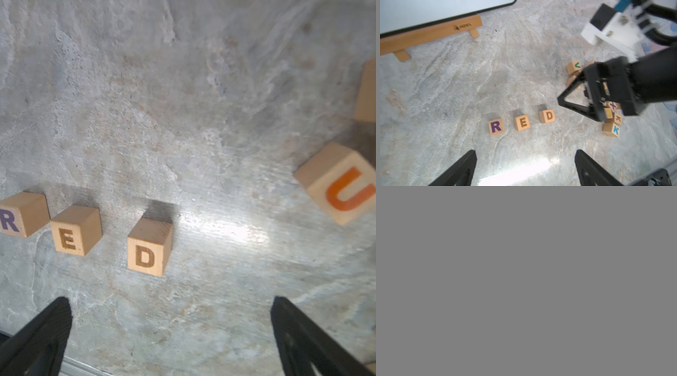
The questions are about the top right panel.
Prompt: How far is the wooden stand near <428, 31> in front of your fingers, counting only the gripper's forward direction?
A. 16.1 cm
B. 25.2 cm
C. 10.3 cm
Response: A

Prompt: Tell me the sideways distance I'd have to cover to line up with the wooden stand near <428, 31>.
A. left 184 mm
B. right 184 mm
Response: A

